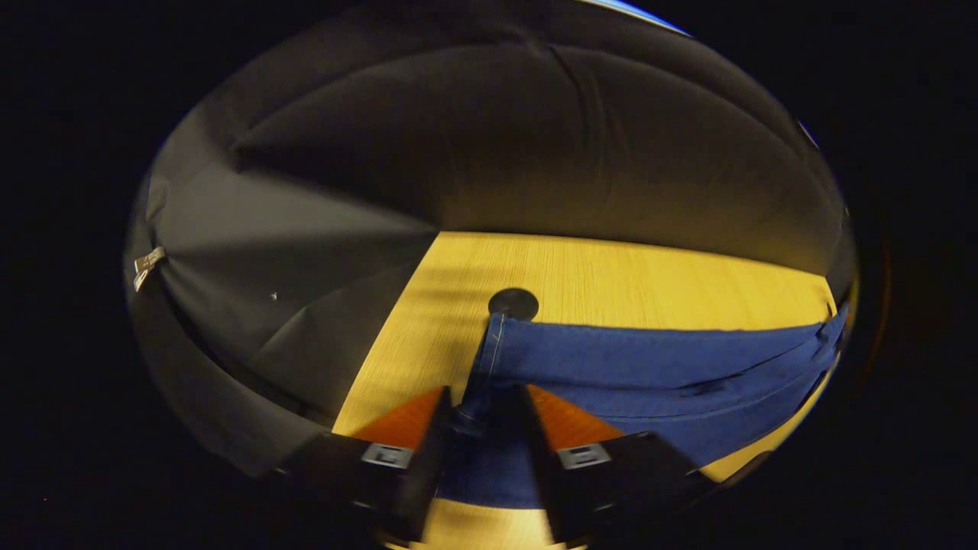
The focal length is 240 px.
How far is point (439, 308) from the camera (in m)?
0.294
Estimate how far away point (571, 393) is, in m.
0.193
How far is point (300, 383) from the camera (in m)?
0.380
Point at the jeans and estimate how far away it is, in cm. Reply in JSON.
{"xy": [657, 366], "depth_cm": 19.3}
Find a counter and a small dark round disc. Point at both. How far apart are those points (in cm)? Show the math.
Counter: at (626, 283), depth ≈ 28.7 cm
Small dark round disc: at (514, 303), depth ≈ 28.5 cm
Gap across the image ≈ 15.5 cm
Depth gap = 28.7 - 28.5 = 0.2 cm
Total distance = sqrt(gap across the image^2 + depth gap^2) = sqrt(15.5^2 + 0.2^2) = 15.5 cm
